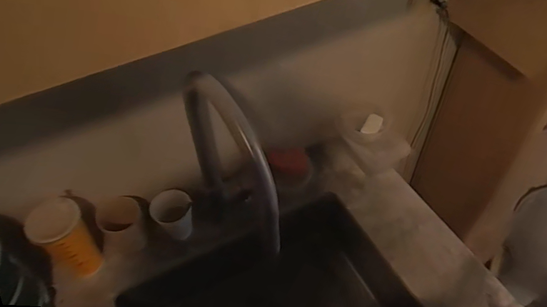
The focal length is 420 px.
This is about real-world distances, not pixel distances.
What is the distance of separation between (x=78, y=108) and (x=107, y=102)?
4.8cm

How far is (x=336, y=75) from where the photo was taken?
0.978m

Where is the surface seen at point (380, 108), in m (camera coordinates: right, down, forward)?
(0.275, -0.117, 1.077)

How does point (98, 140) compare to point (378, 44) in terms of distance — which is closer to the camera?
point (98, 140)

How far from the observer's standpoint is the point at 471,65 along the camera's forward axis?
38.99 inches

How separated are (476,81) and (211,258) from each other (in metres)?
0.731

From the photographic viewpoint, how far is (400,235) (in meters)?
0.828

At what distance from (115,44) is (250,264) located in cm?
71.4

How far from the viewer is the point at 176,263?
2.796 ft

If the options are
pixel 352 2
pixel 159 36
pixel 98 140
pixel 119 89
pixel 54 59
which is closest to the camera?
pixel 54 59

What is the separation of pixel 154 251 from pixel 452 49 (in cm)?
81.9

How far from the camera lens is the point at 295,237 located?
912mm

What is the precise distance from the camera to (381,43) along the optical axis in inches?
37.64

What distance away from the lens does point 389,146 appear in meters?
0.906

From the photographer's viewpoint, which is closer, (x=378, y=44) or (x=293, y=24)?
(x=293, y=24)

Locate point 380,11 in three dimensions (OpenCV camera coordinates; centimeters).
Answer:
(22.5, -29.8, 87.9)

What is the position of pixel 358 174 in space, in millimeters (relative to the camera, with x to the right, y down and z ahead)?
(191, 48, 945)

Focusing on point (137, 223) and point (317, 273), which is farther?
point (317, 273)

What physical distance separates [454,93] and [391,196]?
1.236 ft

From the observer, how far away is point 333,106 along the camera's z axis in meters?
1.027

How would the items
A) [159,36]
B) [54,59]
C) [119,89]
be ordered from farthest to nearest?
[119,89] → [159,36] → [54,59]

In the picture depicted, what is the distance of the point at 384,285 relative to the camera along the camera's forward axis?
947 mm

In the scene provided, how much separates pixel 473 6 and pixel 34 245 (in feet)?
2.920
